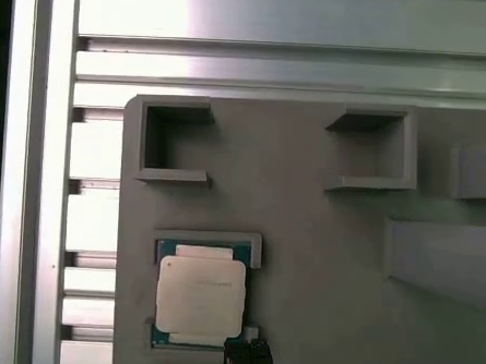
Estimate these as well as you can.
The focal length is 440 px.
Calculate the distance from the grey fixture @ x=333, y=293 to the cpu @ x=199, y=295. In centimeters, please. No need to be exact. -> Just about 7 cm.
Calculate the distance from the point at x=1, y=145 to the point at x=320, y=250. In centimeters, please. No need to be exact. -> Just about 105 cm.
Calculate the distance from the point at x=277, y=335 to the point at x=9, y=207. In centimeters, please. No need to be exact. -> Just about 16 cm.
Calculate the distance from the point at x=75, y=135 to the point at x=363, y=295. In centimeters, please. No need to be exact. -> Just about 18 cm.
